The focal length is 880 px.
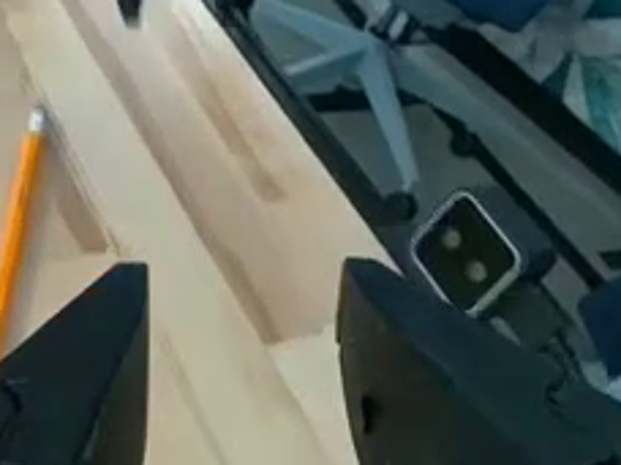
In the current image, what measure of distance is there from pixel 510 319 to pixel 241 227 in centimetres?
12.3

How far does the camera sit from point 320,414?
1.131 ft

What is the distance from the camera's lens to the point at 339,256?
41.3 centimetres

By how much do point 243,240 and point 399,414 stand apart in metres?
0.304

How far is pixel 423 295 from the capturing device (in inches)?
3.91

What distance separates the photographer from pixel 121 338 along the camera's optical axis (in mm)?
81

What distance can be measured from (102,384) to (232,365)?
0.272m

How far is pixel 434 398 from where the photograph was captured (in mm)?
81

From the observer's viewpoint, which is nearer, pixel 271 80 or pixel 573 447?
pixel 573 447

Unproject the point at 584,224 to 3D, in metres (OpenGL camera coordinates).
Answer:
(0.623, 0.025, -2.171)

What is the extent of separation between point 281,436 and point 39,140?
16.2 centimetres

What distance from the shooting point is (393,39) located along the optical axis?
2317 millimetres

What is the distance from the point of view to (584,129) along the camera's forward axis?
241.9 cm

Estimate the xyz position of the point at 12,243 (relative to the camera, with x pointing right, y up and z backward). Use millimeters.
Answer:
(-114, -4, -325)

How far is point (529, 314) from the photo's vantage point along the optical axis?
398mm

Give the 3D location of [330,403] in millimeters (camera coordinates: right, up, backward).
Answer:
(6, -65, -351)

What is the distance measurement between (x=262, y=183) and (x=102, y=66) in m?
0.101

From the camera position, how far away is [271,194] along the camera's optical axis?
0.422 metres

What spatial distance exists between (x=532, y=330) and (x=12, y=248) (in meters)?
0.223
